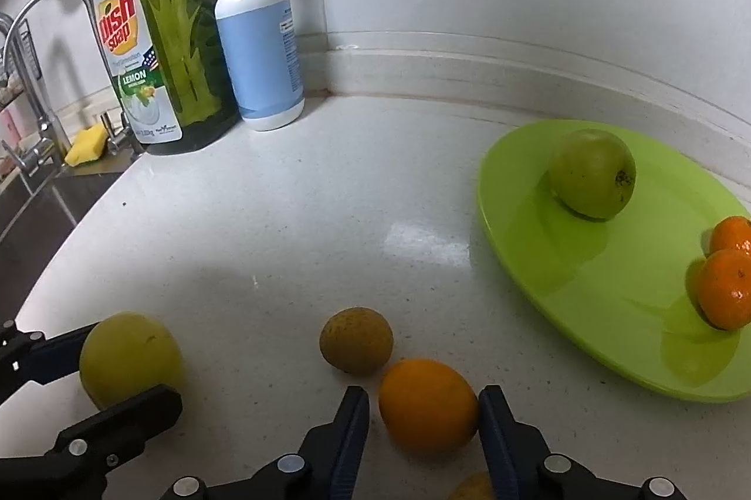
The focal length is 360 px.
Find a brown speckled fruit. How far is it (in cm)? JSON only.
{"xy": [357, 341], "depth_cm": 13.1}
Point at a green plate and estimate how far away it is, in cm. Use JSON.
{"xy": [623, 306], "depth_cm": 15.8}
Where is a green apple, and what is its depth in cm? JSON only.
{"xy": [592, 181], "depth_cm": 16.6}
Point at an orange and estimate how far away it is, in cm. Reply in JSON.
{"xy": [428, 408], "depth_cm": 11.0}
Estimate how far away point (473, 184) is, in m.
0.218
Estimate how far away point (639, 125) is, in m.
0.254
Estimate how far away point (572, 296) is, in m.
0.150
